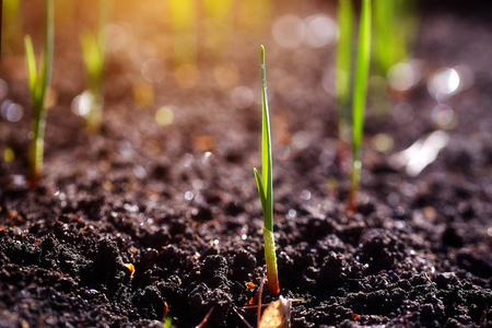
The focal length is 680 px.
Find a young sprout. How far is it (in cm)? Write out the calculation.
Pixel: (267, 190)
Edges: (262, 46), (273, 293)
Size in pixels = sqrt((273 - 262)^2 + (293 - 46)^2) = 247 px
Physical size: about 10.0 cm
Depth = focal length * physical size / size in pixels = 680 * 10.0 / 247 = 27.5 cm
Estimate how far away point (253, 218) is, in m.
0.348
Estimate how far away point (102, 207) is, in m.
0.328
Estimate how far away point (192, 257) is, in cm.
30.4
